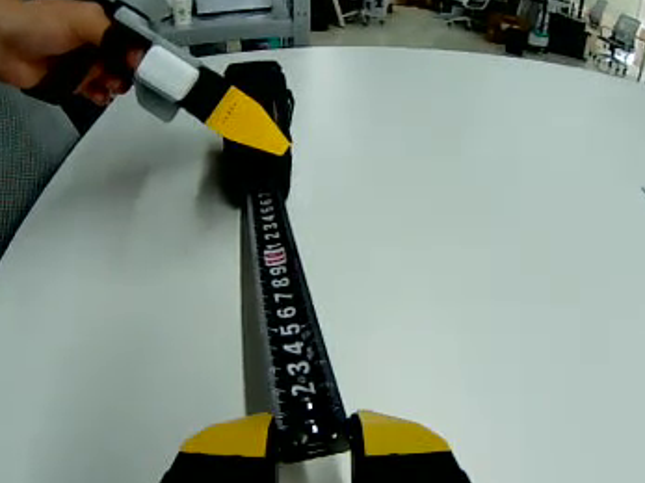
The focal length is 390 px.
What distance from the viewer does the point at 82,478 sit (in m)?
0.124

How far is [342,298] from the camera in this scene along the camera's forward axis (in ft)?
0.678

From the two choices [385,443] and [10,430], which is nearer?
[385,443]

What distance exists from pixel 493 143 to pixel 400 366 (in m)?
0.263

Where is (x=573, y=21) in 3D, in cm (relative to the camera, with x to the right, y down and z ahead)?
(307.0, -265.0, 350.8)

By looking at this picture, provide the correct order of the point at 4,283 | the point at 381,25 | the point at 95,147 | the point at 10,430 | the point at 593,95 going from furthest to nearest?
the point at 381,25
the point at 593,95
the point at 95,147
the point at 4,283
the point at 10,430

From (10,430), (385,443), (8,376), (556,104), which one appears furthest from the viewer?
(556,104)

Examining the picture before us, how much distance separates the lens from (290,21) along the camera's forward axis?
954 mm

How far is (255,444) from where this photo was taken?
0.282 feet

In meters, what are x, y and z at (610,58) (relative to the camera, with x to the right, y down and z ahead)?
(3.730, -2.323, 3.650)

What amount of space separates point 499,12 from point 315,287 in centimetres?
515.0

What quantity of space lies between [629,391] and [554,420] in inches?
2.19

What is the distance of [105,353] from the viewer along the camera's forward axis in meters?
0.174

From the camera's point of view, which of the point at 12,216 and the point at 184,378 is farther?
the point at 12,216

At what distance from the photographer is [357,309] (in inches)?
7.92

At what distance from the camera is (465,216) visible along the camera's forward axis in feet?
0.854

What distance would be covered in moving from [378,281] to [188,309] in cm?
10.4

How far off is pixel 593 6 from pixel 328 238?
20.478 ft

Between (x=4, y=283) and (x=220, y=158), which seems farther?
(x=220, y=158)

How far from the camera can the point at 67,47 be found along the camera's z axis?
18.8cm

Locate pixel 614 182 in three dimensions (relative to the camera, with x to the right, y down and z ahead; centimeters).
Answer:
(28.6, -5.5, 30.5)

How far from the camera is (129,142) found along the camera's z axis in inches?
13.70

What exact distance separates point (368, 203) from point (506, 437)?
175mm
